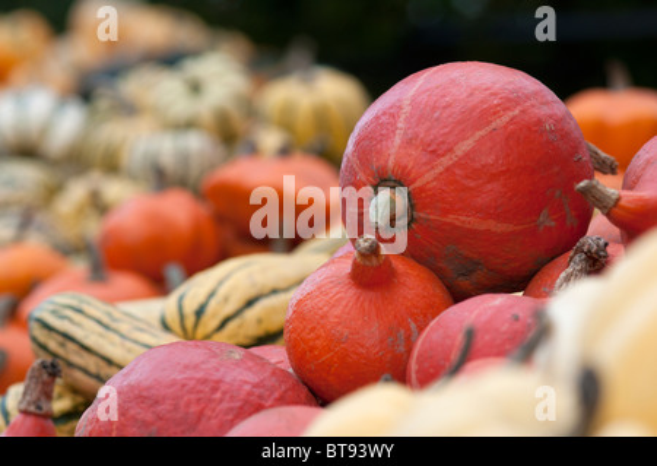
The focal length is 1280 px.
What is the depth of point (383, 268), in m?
0.854
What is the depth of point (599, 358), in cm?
63.3
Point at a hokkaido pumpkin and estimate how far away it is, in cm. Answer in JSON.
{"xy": [469, 176], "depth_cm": 87.8}
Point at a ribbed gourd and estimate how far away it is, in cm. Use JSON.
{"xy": [89, 339], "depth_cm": 115.0}
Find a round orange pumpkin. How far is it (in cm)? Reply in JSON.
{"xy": [359, 319], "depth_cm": 85.1}
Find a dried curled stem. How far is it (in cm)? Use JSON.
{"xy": [583, 260], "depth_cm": 82.2}
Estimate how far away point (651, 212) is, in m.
0.811
